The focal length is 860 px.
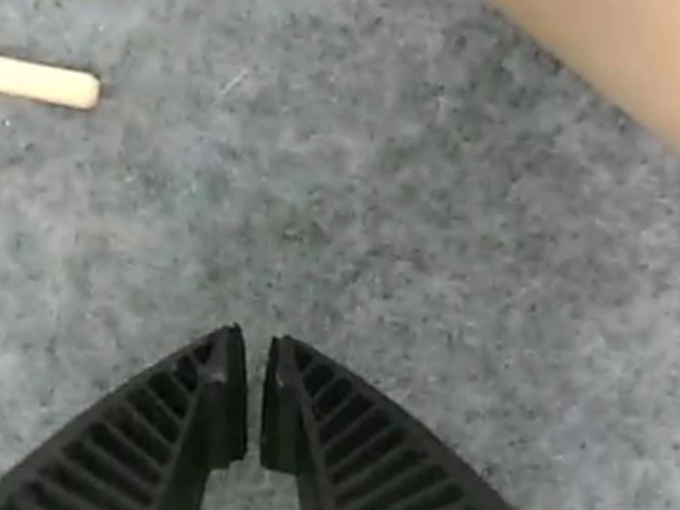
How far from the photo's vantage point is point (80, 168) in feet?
0.442

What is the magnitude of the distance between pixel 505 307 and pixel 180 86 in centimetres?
6.3

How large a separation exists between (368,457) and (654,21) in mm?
62

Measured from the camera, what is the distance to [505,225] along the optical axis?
140mm

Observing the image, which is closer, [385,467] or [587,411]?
[385,467]

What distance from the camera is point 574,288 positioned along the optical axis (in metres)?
0.141

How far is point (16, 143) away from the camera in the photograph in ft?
0.440

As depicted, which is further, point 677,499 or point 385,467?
point 677,499

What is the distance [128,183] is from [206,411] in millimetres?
42

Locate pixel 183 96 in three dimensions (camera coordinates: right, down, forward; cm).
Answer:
(-2.5, -2.6, 13.6)

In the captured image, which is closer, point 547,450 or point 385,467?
point 385,467

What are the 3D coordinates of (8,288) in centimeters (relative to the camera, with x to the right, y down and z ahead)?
(-5.2, 0.5, 13.3)

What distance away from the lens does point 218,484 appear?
135 mm

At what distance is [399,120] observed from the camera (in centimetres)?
13.9

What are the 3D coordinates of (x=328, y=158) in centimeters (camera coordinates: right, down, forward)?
(-0.2, -1.6, 13.8)

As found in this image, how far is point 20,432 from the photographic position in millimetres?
132

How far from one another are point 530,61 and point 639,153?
0.076 ft

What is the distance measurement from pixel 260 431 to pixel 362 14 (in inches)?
2.69

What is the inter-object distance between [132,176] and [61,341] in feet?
0.092

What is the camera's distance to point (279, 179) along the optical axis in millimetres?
137

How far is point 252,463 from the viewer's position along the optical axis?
5.32 inches
